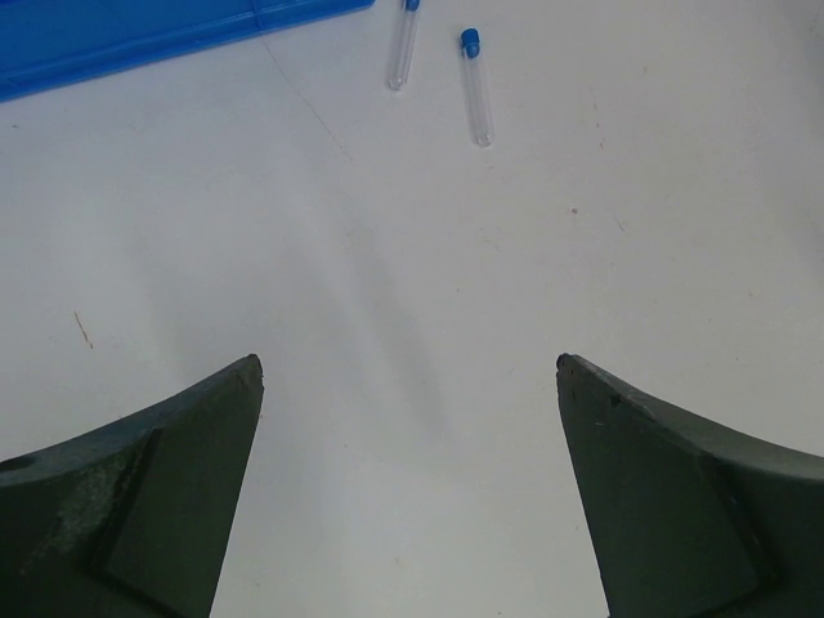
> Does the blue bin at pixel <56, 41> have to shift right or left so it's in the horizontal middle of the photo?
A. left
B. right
B
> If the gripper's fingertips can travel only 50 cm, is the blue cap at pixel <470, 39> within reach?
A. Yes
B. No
A
